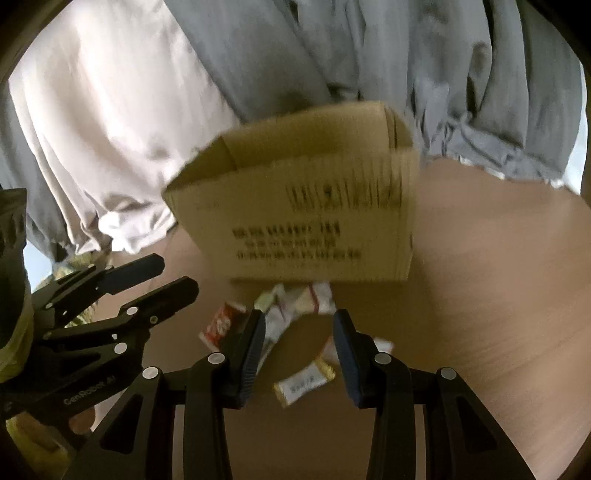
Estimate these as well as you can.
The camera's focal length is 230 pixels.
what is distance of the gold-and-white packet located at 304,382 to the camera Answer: about 18.5 cm
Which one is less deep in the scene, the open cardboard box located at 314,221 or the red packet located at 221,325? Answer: the open cardboard box
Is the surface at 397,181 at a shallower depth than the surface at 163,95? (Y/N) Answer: Y
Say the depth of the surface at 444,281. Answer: about 21.2 cm
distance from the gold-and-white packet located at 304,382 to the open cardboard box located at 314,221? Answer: about 14.4 cm
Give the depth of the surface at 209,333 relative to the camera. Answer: about 23.8 cm
